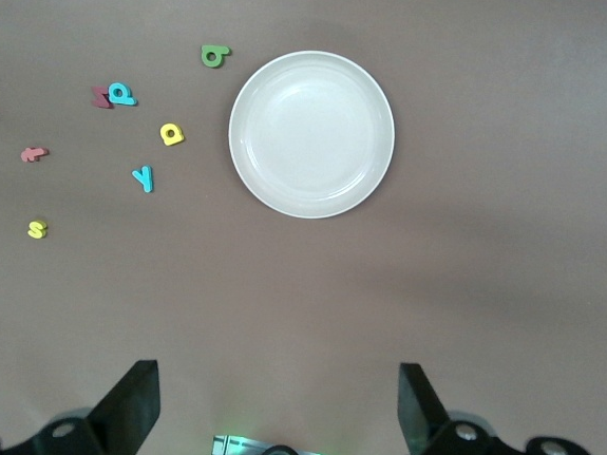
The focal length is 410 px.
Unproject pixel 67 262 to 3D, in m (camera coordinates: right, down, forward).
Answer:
(-0.343, 0.050, 0.595)

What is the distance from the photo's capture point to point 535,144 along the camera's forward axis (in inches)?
19.46

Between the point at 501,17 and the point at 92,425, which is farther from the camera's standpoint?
the point at 501,17

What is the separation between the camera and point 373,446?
0.66 meters

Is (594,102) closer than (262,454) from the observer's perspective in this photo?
Yes

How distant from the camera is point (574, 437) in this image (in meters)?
0.63

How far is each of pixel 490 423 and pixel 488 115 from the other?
0.47 meters

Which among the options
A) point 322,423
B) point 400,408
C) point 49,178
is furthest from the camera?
point 322,423

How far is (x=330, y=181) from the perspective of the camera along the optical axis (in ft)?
1.72

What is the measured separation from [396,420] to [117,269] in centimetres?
48.4

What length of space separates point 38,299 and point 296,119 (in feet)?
1.55

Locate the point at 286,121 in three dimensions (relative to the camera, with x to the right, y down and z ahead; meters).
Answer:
(-0.021, -0.131, 0.504)

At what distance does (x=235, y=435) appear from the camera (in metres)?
0.68

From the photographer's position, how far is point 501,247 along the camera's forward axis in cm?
53.9

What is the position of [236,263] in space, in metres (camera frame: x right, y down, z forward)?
(-0.093, 0.050, 0.575)

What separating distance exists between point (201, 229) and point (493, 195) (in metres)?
0.39

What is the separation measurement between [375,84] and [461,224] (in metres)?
0.21

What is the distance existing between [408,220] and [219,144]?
26.5 centimetres

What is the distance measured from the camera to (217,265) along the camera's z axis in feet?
1.90

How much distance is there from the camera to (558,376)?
0.59m

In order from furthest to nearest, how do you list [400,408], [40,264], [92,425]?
[40,264]
[400,408]
[92,425]

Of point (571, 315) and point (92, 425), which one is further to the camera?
point (571, 315)

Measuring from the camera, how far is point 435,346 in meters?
0.59
